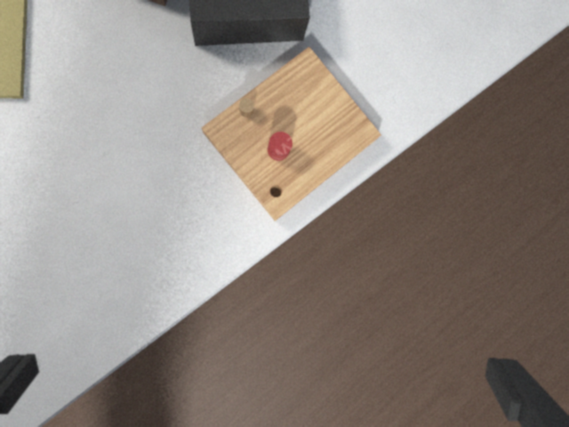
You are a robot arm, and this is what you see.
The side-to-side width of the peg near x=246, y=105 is 1.2 cm.
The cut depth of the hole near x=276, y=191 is 1.4 cm.
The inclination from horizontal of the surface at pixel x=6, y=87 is 0 deg.
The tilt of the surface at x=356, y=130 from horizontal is 0 deg.
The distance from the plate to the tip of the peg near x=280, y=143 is 2.2 cm.
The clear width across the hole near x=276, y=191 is 1.0 cm.
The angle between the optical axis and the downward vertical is 8 deg.
